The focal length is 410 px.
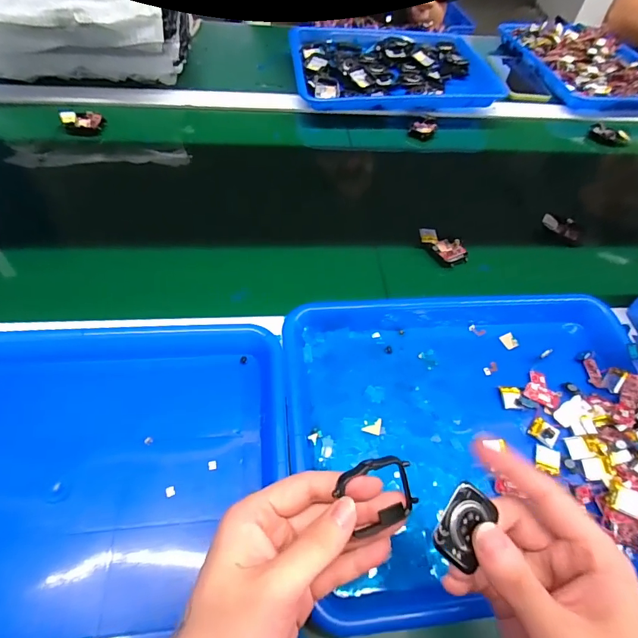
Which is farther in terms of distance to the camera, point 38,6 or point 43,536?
point 38,6

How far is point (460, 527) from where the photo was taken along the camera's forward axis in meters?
0.213

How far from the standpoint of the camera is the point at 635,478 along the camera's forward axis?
330 mm

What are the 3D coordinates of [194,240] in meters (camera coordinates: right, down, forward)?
(-0.383, -0.243, 1.271)

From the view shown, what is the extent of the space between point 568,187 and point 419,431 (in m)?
1.339

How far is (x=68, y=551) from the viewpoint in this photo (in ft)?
1.322

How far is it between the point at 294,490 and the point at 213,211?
1155 millimetres

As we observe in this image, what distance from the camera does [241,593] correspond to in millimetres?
190

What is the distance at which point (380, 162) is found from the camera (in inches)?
47.62

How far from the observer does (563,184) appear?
1349 mm

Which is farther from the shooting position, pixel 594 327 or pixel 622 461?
pixel 594 327

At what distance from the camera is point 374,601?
10.97 inches

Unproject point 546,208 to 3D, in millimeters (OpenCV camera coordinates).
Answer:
(767, -373, 1391)

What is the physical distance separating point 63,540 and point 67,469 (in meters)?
0.065

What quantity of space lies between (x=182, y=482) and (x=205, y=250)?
935 millimetres

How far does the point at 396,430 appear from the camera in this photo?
0.347 m

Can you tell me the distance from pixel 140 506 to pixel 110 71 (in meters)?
0.601

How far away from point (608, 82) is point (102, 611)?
1.041 metres

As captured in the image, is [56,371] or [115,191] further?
[115,191]

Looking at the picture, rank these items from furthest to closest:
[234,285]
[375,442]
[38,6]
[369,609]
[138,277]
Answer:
[234,285] > [138,277] > [38,6] > [375,442] > [369,609]

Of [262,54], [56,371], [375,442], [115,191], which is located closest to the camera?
[375,442]

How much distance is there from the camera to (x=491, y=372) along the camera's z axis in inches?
15.31

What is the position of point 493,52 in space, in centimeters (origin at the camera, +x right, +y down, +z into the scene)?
(37.1, -56.8, 87.8)
